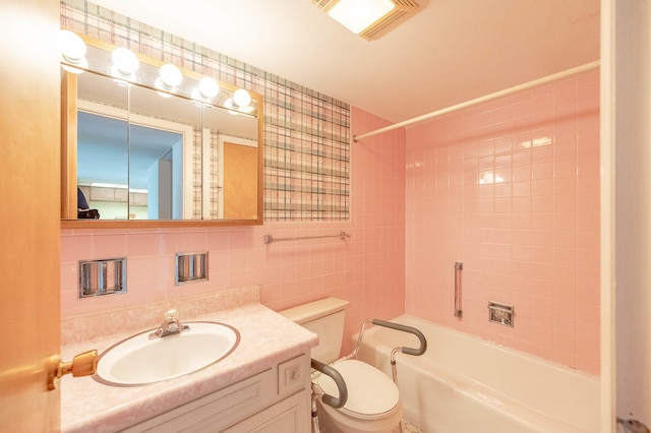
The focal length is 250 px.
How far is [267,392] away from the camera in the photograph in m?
0.90

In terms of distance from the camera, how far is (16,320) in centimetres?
31

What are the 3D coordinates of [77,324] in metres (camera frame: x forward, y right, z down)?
(0.97, -0.95, 0.42)

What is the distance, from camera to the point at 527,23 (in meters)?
1.16

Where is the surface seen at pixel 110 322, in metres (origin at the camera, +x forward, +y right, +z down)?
(1.03, -0.88, 0.43)

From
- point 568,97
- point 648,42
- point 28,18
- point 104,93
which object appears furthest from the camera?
point 568,97

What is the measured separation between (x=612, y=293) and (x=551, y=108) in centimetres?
177

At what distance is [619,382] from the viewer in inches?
18.8

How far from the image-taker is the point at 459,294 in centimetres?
208

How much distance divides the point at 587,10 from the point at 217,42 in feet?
5.49

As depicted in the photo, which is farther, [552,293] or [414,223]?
[414,223]

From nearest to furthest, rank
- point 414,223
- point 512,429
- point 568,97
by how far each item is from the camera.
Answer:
point 512,429, point 568,97, point 414,223

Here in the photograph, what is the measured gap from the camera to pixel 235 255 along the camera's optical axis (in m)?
1.40

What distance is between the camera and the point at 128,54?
1041 mm

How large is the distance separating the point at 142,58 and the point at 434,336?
2655 millimetres

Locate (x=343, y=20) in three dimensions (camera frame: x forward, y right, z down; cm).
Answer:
(111, 8, -86)

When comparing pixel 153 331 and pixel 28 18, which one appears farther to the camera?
pixel 153 331

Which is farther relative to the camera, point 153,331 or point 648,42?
point 153,331

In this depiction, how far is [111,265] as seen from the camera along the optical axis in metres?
1.05

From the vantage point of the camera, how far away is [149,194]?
3.62ft

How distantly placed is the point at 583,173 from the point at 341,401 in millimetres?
1918

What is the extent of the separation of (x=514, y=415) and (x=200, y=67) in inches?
91.4

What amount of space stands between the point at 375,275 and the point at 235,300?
4.02 ft
